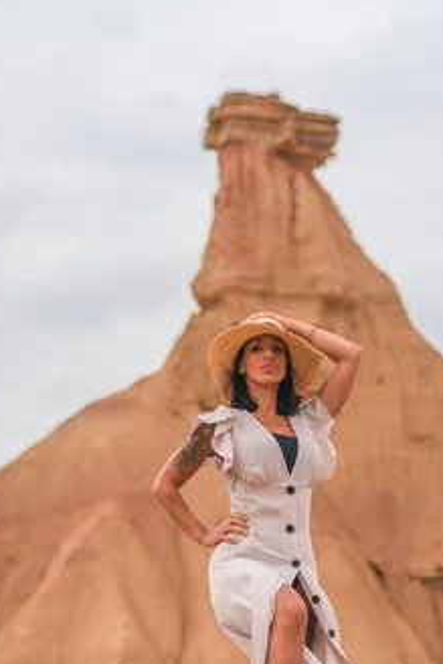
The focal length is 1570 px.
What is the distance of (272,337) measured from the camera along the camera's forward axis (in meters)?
7.56

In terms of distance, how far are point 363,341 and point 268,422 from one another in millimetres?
32248

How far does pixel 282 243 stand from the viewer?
131 ft

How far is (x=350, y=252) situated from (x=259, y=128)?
4.05m

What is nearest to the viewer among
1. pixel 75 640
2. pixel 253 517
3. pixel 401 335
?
pixel 253 517

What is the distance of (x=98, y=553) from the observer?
34.7 m

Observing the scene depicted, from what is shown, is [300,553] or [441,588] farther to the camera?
[441,588]

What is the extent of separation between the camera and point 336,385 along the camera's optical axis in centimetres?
778

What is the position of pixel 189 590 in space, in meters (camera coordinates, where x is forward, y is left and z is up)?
(35.12, 0.73, -5.81)

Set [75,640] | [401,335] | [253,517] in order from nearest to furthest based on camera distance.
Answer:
1. [253,517]
2. [75,640]
3. [401,335]

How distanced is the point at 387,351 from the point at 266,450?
3268 cm

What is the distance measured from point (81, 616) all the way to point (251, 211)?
11948mm

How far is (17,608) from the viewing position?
118 ft

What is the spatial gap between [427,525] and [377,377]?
429cm

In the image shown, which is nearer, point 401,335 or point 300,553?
point 300,553

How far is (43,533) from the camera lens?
36.8m

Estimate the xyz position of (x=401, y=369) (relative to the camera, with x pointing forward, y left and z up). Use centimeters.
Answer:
(3961, -455, -95)

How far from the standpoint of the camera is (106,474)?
3689 centimetres

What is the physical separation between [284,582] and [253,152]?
3479cm

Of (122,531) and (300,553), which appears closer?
(300,553)

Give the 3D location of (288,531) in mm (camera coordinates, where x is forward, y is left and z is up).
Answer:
(7261, -311, -927)

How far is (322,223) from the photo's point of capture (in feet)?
133

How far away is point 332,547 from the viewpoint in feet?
114
